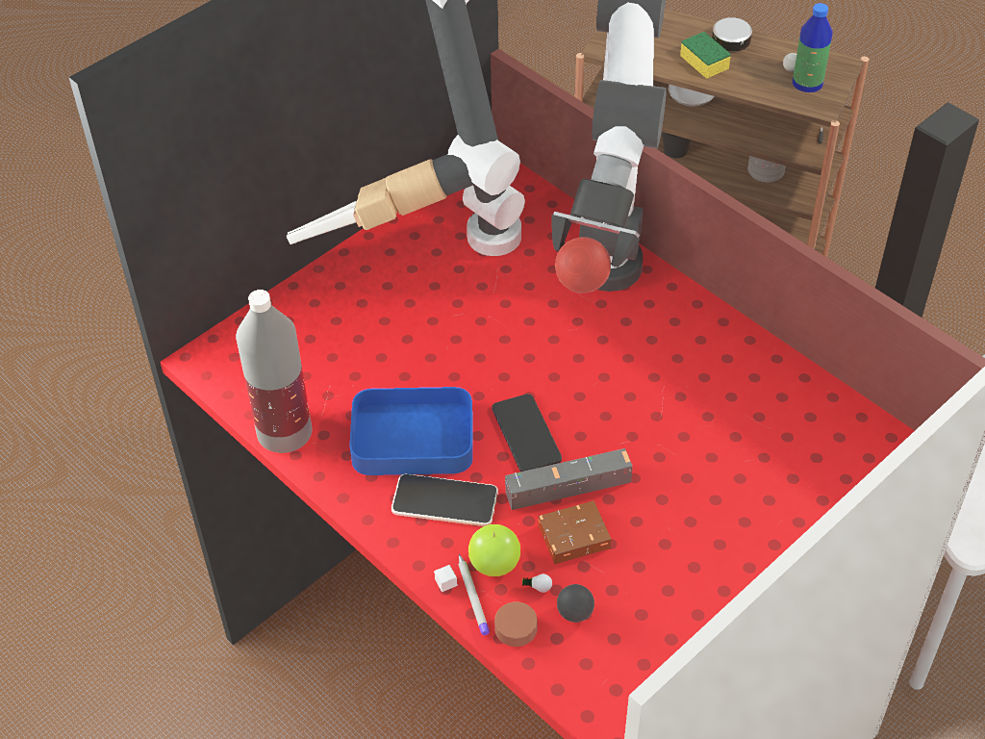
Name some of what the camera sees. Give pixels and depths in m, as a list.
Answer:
- marker (473, 597): 2.255 m
- phone (526, 432): 2.455 m

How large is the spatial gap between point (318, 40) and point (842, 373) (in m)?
0.99

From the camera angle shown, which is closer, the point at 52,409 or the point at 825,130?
the point at 825,130

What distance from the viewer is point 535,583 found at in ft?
7.41

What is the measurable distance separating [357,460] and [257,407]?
173 millimetres

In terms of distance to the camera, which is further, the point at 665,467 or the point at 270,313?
the point at 665,467

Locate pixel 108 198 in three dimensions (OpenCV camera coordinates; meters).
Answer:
(-0.565, -0.251, 2.285)

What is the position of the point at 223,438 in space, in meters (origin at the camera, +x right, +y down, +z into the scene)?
(-0.488, 0.125, 2.821)

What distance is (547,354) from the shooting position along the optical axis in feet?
8.43

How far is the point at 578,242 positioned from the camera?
224.3 centimetres

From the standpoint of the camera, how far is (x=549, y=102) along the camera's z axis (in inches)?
106.27

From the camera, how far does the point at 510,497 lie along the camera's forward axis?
235.5 centimetres

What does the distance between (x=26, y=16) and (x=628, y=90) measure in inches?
116.69

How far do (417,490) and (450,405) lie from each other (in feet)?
0.58

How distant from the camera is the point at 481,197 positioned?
2.64m

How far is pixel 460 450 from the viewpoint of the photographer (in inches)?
96.05

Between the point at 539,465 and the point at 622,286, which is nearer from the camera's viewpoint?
the point at 539,465

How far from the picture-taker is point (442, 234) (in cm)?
275.7
